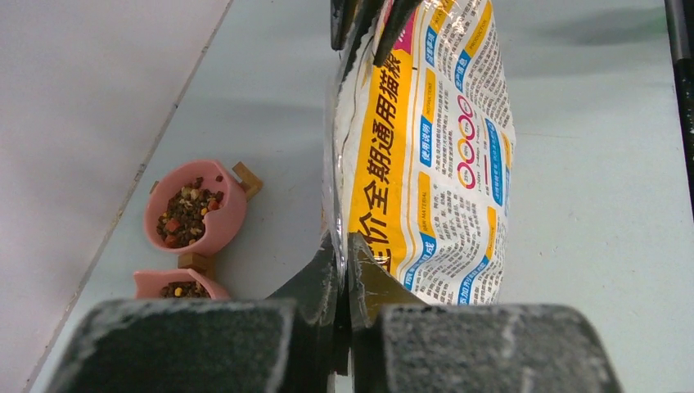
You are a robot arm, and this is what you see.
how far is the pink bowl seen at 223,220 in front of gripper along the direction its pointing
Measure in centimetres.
17.0 centimetres

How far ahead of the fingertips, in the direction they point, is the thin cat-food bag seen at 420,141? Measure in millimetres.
77 millimetres

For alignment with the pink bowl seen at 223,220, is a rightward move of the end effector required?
no

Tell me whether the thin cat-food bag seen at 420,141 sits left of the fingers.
no

